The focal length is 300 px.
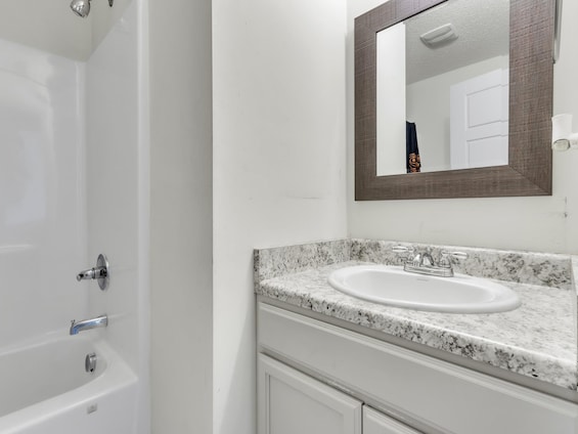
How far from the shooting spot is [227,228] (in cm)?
82

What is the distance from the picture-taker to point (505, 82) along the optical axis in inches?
35.4

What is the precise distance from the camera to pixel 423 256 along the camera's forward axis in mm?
936

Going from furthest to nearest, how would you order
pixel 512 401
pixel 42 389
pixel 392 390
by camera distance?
pixel 42 389 → pixel 392 390 → pixel 512 401

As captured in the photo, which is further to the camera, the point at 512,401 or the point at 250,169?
the point at 250,169

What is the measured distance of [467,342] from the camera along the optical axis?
0.49 metres

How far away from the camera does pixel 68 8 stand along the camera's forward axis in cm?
156

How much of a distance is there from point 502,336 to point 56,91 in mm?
2046

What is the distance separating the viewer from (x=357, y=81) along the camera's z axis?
48.5 inches

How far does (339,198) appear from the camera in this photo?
48.7 inches

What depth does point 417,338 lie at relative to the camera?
55 cm

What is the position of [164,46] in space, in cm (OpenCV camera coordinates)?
(-41, -55, 96)

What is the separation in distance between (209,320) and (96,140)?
1.18m

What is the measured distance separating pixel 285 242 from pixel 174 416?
0.65m

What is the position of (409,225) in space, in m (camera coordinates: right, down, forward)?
(0.44, 0.03, 1.10)

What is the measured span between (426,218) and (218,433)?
924 mm

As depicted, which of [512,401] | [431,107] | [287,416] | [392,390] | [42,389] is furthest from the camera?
[42,389]

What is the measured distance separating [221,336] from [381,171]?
83 cm

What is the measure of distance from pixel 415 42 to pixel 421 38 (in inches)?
0.9

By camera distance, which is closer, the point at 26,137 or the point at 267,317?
the point at 267,317

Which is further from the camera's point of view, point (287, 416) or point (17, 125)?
point (17, 125)

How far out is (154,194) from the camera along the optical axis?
1022 millimetres

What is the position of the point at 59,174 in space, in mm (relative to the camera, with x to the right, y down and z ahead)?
(-1196, -221, 1541)
